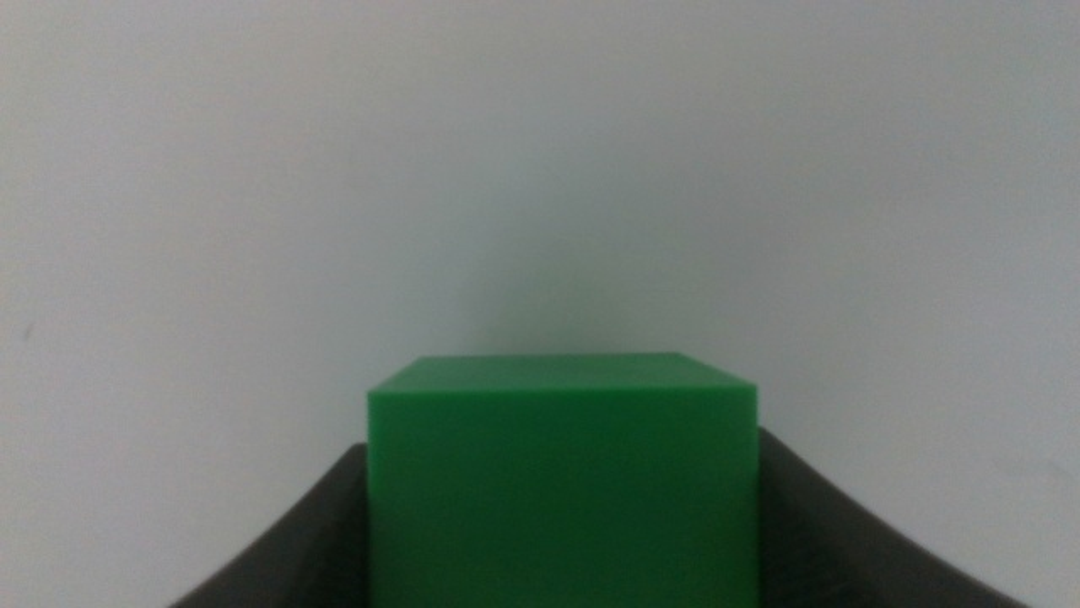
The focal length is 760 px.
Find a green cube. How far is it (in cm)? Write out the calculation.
Pixel: (564, 465)
Endpoints: (370, 480), (756, 480)
Apparent span = 756 − 370 = 386 px
Real span ≈ 5.2 cm
Depth = focal length × real span / apparent span = 760 × 5.2 / 386 = 10.2 cm
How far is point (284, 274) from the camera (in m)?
0.166
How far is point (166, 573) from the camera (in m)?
0.163
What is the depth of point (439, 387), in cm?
10.7
